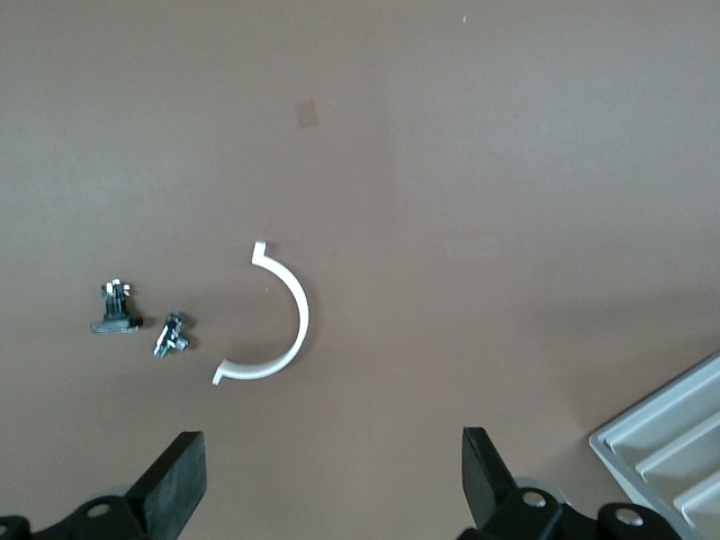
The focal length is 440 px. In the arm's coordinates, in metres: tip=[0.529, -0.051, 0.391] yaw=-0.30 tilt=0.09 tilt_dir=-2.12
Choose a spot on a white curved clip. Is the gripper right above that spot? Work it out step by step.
White curved clip: pixel (231, 370)
Going straight down, the gripper lands at: (362, 267)
Error right in the image ≈ -0.176 m
Error up in the image ≈ -0.130 m
Image right, in the arm's axes = (cos(yaw), sin(yaw)) = (cos(-0.30), sin(-0.30)) = (0.955, -0.296)
Image up, in the arm's axes = (-sin(yaw), cos(yaw)) = (0.296, 0.955)
Move = error right × image right + error up × image up = -0.176 × (0.955, -0.296) + (-0.130) × (0.296, 0.955) = (-0.207, -0.072) m
Target = tip + move = (0.529, -0.051) + (-0.207, -0.072) = (0.322, -0.123) m
Distance to move = √((-0.207)² + (-0.072)²) = 0.219 m
Lined up (within 0.02 m)? 0.219 ≥ 0.02, so no
